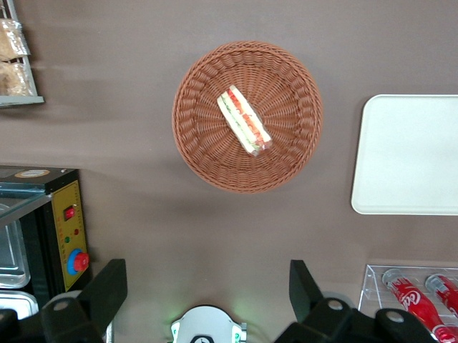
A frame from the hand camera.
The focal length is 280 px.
Lit by the same flash from equal distance, which of the sandwich located at (245, 121) or the round reddish-brown wicker basket located at (193, 143) would block more of the light?
Answer: The round reddish-brown wicker basket
When sorting by increasing size, is it an error if the sandwich located at (245, 121) comes earlier than the round reddish-brown wicker basket located at (193, 143)?
Answer: No
Because of the flat cream tray located at (411, 153), which side of the frame is the safe lane, right or left?
Answer: Left
